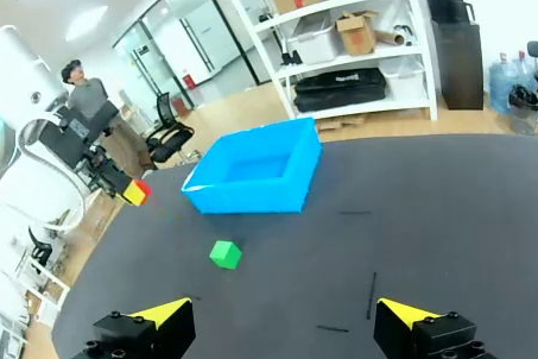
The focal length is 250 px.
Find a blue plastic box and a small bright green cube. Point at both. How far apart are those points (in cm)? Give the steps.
Blue plastic box: at (257, 170), depth ≈ 50.4 cm
Small bright green cube: at (226, 254), depth ≈ 34.7 cm
Offset across the image ≈ 15.0 cm
Depth offset = 50.4 - 34.7 = 15.7 cm
Total distance = sqrt(offset across the image^2 + depth offset^2) = sqrt(15.0^2 + 15.7^2) = 21.7 cm
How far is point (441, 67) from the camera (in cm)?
134.4
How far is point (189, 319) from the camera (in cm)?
10.5
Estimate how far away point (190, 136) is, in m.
2.101
